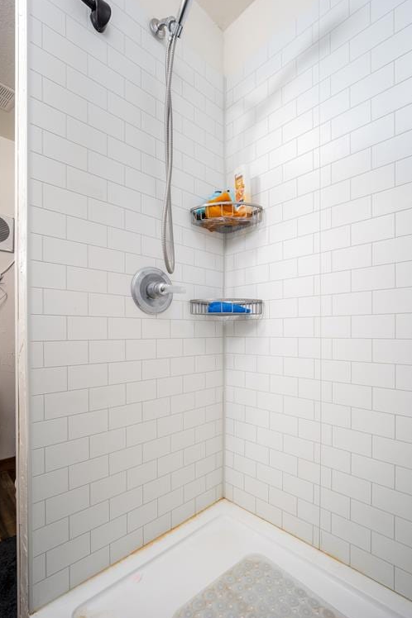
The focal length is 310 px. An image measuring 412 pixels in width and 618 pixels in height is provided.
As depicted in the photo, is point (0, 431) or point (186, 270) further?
point (0, 431)

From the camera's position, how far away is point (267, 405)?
1.33 metres

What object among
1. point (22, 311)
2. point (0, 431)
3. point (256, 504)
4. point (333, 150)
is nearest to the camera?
point (22, 311)

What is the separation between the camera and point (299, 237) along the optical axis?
48.8 inches

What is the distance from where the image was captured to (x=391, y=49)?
3.28 ft

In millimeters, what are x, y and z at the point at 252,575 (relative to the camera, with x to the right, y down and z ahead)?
(163, 930, 1062)

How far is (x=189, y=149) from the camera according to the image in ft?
4.59

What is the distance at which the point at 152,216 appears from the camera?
1239 millimetres

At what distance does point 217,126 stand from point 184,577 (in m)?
1.90

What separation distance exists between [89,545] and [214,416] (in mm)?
683

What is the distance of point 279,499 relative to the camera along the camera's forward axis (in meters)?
1.27

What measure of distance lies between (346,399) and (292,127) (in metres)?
1.09

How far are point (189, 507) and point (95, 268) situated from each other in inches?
43.3

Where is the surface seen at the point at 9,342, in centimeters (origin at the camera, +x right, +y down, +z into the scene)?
(-122, 21, 191)

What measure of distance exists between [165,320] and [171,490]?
713 millimetres

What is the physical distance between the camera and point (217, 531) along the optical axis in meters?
1.29

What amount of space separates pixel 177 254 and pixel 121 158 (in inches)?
16.5

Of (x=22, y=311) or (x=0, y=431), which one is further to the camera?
(x=0, y=431)

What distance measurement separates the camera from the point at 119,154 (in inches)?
44.9

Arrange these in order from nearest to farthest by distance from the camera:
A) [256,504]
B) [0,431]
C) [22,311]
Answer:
[22,311] < [256,504] < [0,431]

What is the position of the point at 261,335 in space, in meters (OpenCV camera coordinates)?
(0.24, 0.12, 1.37)

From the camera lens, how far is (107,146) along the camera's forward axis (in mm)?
1102

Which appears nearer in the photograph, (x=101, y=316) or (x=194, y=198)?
(x=101, y=316)
